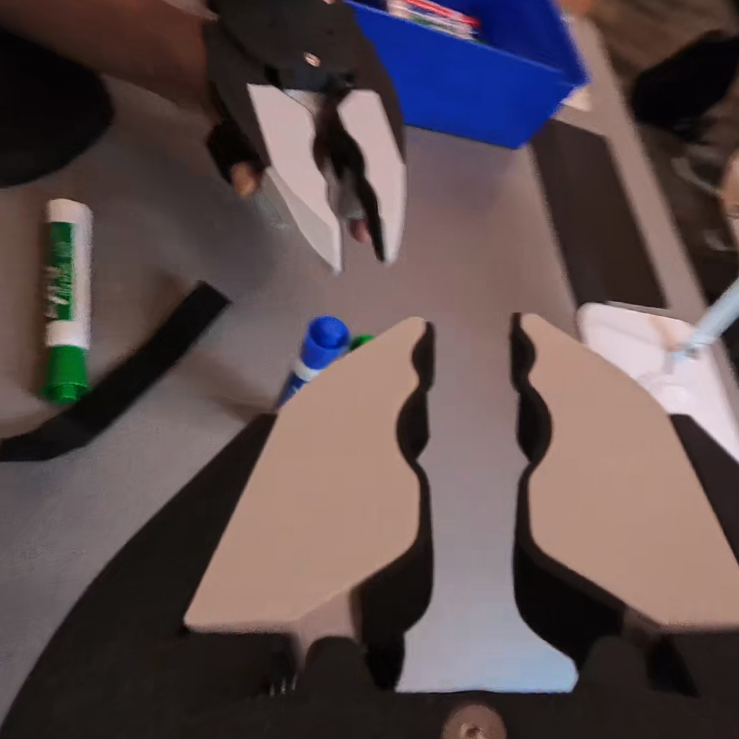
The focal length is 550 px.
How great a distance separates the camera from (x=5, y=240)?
0.35m

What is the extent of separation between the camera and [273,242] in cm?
40.5

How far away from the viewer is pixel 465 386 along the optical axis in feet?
1.32

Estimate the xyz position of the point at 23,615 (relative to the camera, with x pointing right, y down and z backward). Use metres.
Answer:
(-0.145, 0.107, -0.275)

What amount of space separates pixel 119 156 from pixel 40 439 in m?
0.20

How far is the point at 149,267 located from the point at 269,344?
0.08 metres

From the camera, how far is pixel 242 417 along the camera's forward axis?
0.34m

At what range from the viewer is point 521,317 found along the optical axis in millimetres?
127

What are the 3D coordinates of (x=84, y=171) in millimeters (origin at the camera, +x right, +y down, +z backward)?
(-172, -125, -384)

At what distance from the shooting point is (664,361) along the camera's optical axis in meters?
0.48

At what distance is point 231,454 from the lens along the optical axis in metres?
0.09

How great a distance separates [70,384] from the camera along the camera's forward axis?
0.31 meters

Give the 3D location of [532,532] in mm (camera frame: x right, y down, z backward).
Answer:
(22, 22, -71)

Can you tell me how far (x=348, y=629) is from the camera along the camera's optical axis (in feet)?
0.23
